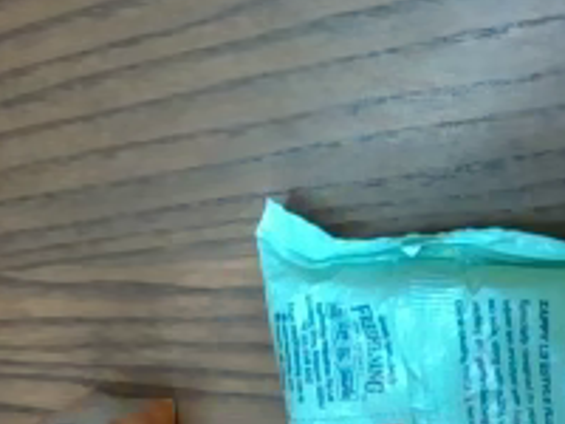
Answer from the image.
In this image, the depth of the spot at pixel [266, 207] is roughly 21.6 cm.
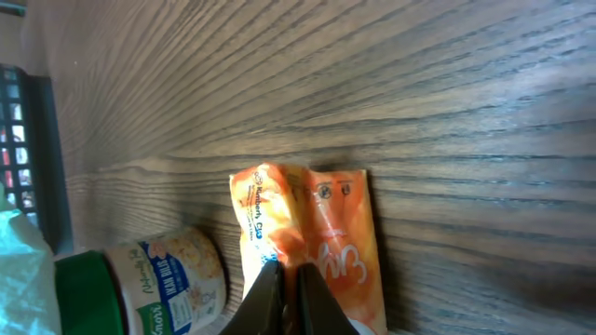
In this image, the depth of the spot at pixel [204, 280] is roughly 17.8 cm.
